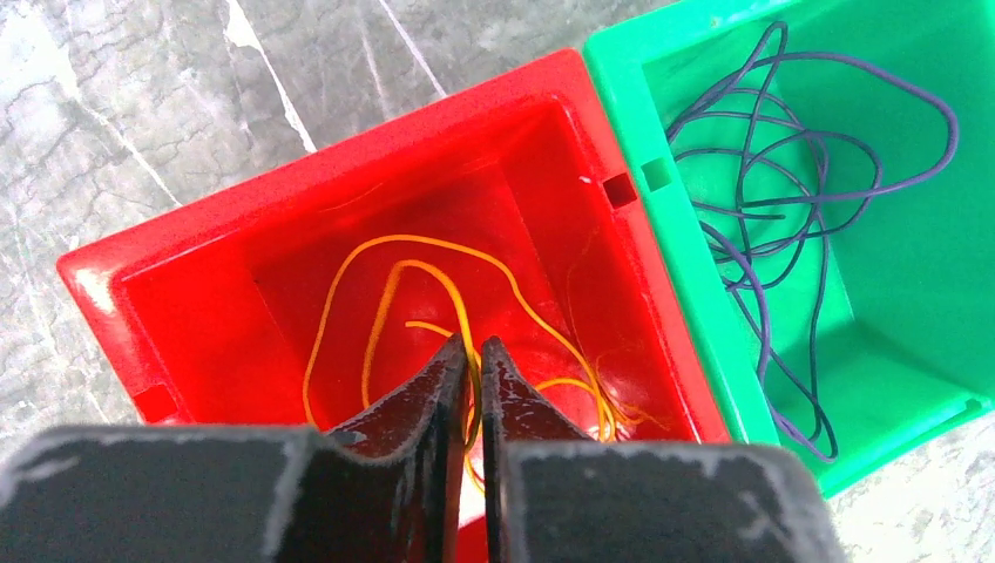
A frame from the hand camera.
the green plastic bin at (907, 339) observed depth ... 8.0 inches.
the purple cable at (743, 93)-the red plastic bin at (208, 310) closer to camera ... The red plastic bin.
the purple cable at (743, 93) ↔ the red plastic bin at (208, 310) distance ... 8.1 inches.
